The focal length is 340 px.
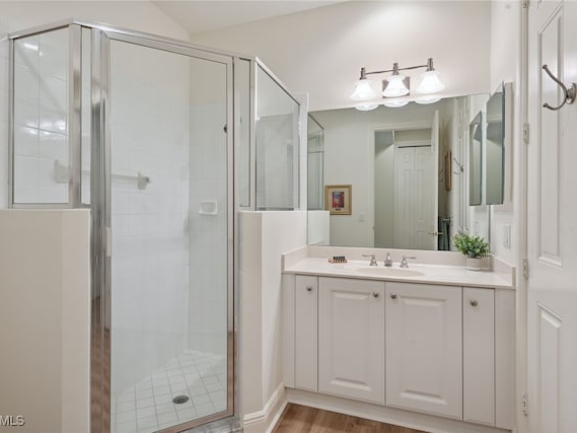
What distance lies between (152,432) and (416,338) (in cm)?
143

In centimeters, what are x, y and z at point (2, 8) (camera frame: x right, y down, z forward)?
(-130, -94, 150)

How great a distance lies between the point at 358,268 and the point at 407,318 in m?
0.50

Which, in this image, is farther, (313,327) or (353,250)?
(353,250)

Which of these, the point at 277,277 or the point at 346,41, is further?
the point at 346,41

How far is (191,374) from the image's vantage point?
1905 millimetres

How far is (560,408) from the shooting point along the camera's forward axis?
121cm

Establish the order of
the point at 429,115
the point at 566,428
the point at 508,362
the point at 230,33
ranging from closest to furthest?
the point at 566,428 → the point at 508,362 → the point at 429,115 → the point at 230,33

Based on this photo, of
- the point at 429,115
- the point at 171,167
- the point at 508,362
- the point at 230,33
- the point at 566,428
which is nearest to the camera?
the point at 566,428

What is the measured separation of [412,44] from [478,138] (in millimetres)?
810

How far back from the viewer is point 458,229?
7.51ft

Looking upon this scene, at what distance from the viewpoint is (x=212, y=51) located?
5.78 ft

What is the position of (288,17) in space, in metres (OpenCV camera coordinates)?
(0.00, -1.56, 2.67)

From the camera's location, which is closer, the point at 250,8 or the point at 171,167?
the point at 171,167

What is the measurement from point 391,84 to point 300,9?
953 mm

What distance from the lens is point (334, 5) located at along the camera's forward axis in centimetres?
254

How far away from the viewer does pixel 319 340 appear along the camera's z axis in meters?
2.01

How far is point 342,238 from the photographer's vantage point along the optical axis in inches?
101

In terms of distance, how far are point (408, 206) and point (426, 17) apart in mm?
1288

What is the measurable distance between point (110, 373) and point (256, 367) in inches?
27.6

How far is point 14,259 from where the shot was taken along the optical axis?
1454 millimetres

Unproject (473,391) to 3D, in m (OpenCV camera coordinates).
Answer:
(0.93, 0.88, 1.73)

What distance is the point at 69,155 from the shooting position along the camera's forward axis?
1.45m
